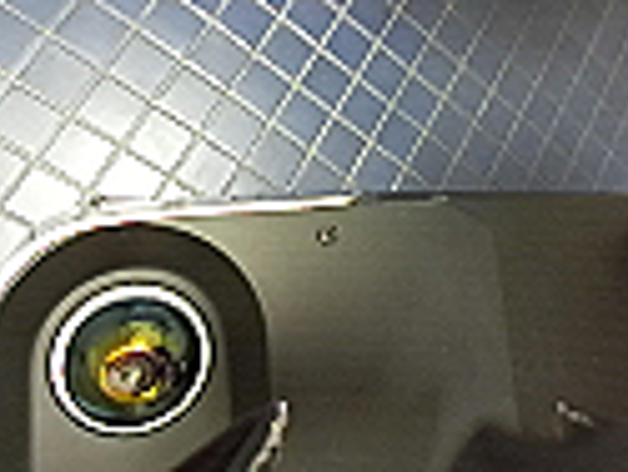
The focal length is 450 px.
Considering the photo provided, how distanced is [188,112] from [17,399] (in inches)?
13.90

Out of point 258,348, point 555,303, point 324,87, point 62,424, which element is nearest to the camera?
point 62,424

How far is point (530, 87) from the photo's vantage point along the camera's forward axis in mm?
596

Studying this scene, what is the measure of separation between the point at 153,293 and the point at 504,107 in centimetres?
55.0

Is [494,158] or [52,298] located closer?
[52,298]

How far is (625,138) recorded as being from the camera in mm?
645

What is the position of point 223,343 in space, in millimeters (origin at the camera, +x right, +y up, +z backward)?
(-36, -43, -178)

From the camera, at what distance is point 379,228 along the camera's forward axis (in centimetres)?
21.5

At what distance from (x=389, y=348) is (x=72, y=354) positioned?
0.126 meters

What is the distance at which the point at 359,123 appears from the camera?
20.32 inches

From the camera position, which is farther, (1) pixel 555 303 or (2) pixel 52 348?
(1) pixel 555 303

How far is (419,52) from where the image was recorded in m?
0.547

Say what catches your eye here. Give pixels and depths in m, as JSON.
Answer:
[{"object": "blue small-tiled floor", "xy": [233, 87], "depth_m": 0.473}]

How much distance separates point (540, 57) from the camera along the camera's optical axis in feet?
1.984

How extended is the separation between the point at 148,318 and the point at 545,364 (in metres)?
0.231

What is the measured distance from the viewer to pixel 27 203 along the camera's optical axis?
0.414m

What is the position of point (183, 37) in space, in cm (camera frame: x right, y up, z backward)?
(-12.9, 19.6, -45.7)

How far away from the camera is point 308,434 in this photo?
18.5 cm
